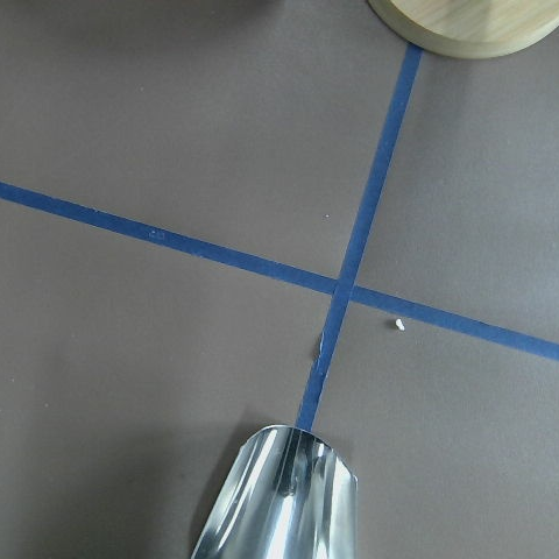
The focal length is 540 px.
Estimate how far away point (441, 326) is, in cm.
33.3
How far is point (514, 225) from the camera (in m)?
0.334
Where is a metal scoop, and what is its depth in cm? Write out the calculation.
Pixel: (284, 506)
Edge pixels: (220, 492), (355, 492)
Size in the image = 355 - 220 = 135 px
Physical size ~ 8.2 cm
Depth = focal length * physical size / size in the image = 540 * 8.2 / 135 = 32.8 cm
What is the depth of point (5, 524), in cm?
33.6
